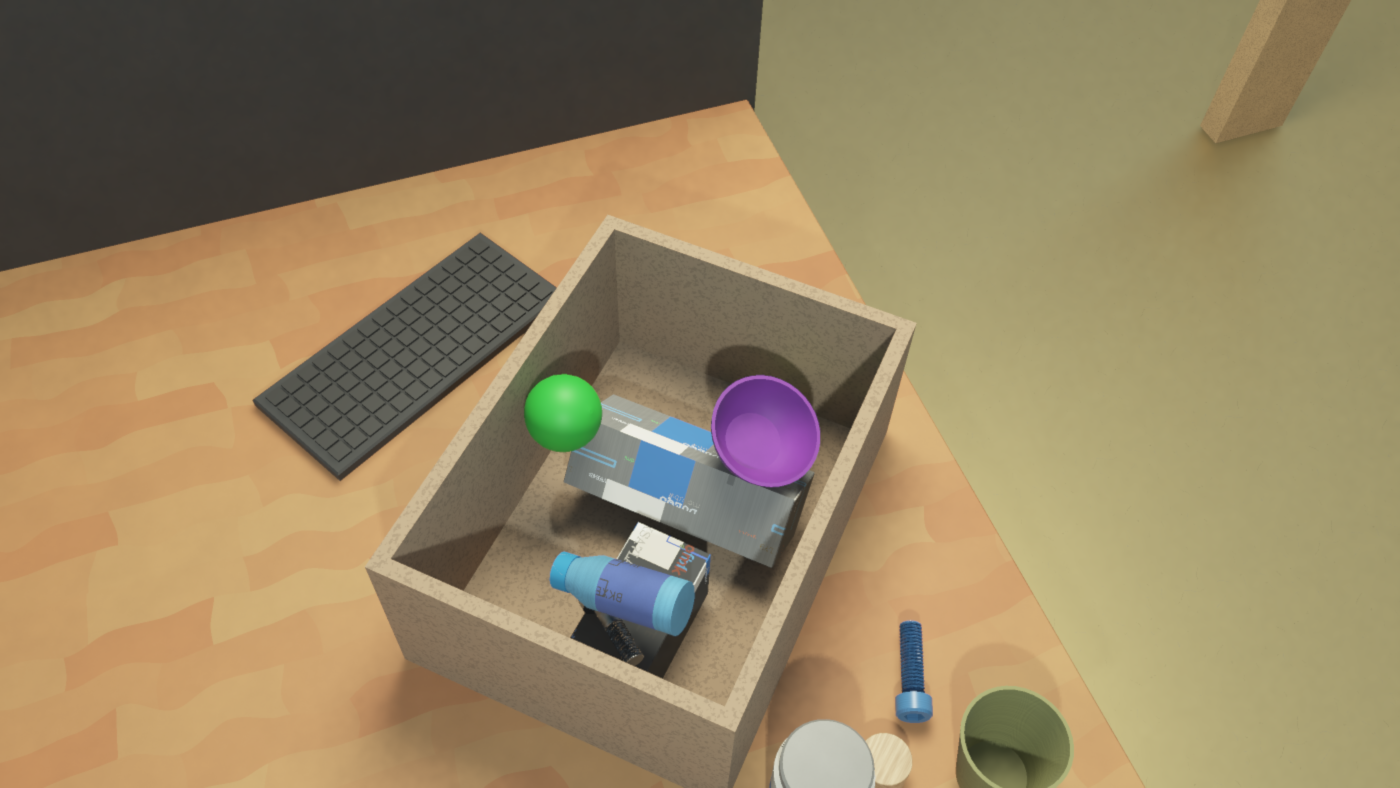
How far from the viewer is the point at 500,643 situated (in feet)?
2.925

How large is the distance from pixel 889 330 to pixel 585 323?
281 millimetres

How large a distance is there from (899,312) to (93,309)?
4.320ft

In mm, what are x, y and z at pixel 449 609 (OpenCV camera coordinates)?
(-185, 159, 882)

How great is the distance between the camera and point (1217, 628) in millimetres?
1778

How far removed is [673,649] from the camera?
39.93 inches

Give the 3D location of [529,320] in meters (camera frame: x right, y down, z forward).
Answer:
(-0.175, -0.076, 1.232)

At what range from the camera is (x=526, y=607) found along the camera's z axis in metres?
1.056

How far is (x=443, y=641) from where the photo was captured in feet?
3.104

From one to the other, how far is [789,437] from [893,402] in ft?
0.407

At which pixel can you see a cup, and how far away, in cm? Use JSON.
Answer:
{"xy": [1013, 741], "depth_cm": 98.4}

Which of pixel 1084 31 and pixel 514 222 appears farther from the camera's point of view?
pixel 1084 31

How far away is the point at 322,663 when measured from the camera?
3.360ft

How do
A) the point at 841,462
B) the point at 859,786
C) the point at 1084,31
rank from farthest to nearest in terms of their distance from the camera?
the point at 1084,31, the point at 841,462, the point at 859,786

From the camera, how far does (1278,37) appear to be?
2.190 meters

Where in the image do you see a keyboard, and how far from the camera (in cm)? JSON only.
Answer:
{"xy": [406, 355], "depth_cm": 119.7}

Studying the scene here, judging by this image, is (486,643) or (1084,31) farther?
(1084,31)

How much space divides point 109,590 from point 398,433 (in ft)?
0.936

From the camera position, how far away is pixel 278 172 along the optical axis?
129.5 cm
